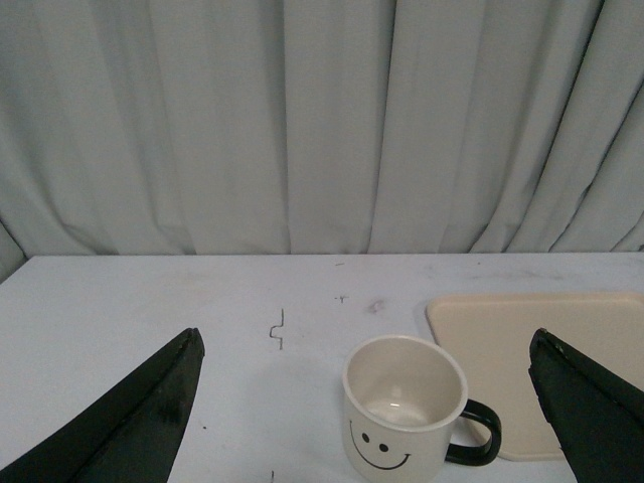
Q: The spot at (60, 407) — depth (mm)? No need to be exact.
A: 384 mm
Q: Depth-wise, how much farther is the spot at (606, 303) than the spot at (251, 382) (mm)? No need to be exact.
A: 110 mm
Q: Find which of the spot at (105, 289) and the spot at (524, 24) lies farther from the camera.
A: the spot at (105, 289)
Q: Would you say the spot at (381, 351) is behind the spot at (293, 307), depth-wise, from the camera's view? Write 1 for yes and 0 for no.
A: 0
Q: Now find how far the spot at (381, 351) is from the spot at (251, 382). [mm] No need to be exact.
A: 146 mm
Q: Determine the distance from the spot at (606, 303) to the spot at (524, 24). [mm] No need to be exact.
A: 361 mm
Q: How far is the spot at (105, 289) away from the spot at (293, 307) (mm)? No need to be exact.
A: 263 mm
